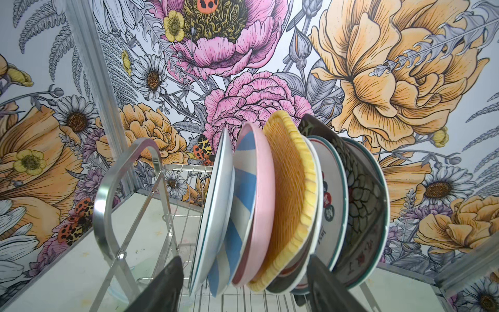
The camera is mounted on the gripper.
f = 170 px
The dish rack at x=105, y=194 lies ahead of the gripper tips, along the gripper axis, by 0.094 m.
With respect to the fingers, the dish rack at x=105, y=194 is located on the left.
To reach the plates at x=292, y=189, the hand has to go right.
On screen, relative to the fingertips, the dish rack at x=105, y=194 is higher.
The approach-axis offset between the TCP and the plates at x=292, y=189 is 0.091 m.
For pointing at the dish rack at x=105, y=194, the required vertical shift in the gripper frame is down.
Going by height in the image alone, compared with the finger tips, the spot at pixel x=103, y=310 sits lower.
